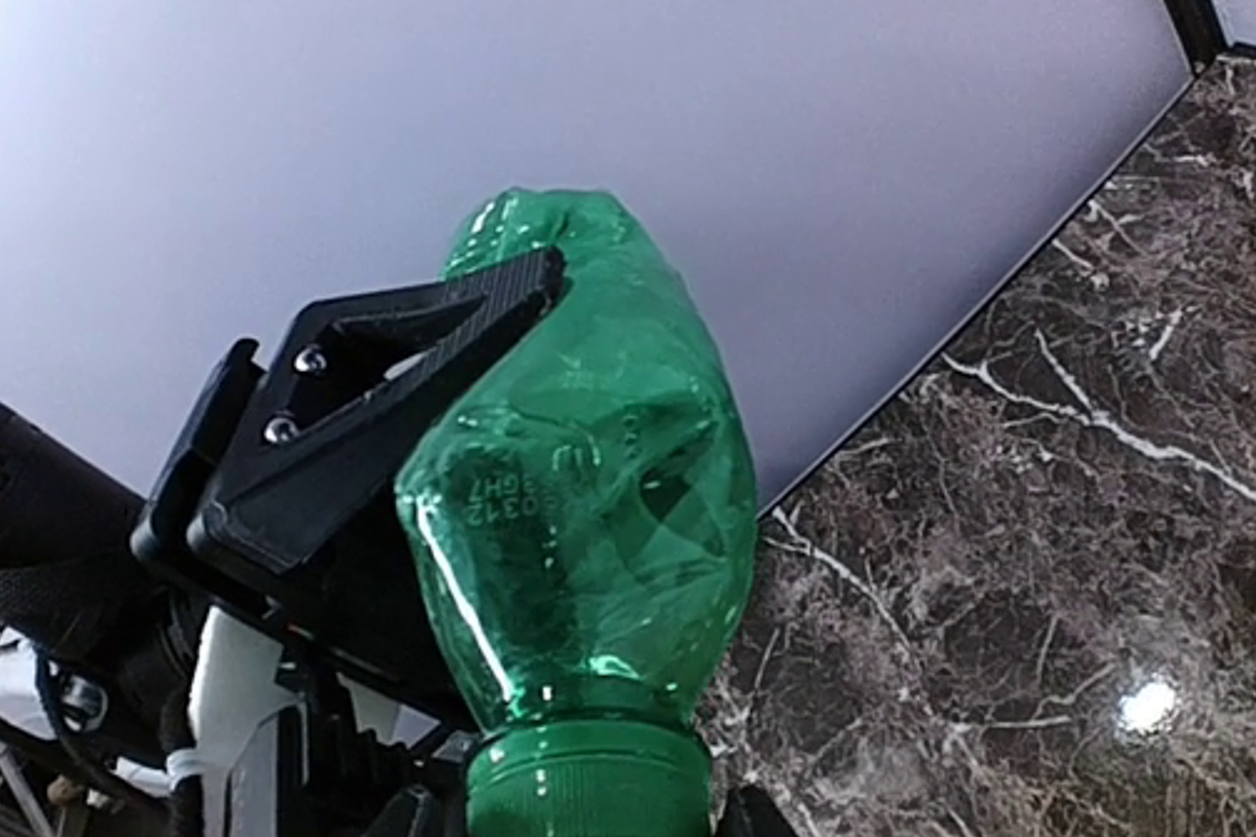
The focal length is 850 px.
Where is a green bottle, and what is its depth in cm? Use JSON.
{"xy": [579, 509], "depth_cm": 11.1}
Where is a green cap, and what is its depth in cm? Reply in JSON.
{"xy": [589, 808], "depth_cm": 8.7}
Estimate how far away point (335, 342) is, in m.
0.183
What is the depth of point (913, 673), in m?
0.434
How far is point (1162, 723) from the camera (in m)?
0.315
